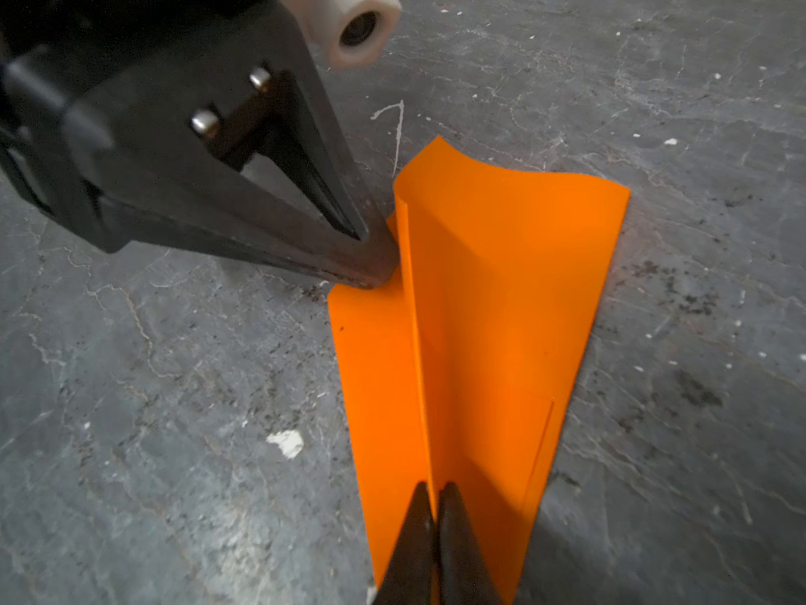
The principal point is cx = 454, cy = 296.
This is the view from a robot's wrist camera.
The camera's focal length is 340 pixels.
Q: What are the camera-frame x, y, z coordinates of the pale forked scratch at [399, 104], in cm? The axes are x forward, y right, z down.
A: 21.5, -2.4, -11.8
